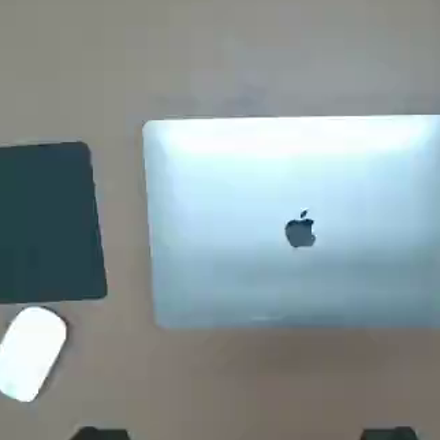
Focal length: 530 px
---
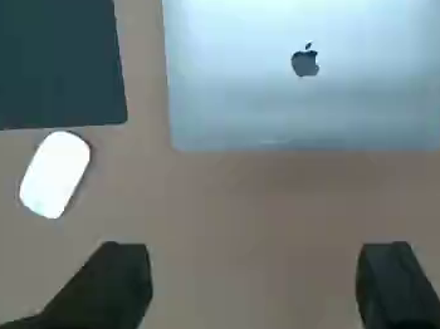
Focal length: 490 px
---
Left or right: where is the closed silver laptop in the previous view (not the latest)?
Right

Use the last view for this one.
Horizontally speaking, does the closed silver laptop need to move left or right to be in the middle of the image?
Left

